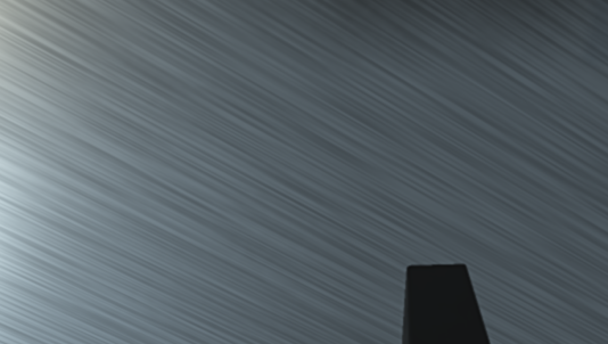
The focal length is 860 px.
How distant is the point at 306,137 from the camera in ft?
0.585

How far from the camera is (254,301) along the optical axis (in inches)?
7.93

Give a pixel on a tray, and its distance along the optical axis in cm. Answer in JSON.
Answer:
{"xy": [271, 181], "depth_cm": 18.4}

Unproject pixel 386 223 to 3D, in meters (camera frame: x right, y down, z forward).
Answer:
(0.018, 0.011, 0.189)

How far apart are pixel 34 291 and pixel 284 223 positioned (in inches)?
2.47

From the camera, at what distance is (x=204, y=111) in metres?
0.176

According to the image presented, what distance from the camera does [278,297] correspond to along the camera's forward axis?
0.659ft

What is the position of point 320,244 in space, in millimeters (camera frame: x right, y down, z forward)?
(4, 16, 193)

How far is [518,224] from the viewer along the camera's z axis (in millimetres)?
189

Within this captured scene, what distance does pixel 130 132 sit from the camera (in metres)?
0.179

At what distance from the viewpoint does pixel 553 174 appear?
0.182m

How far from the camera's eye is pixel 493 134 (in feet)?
0.582
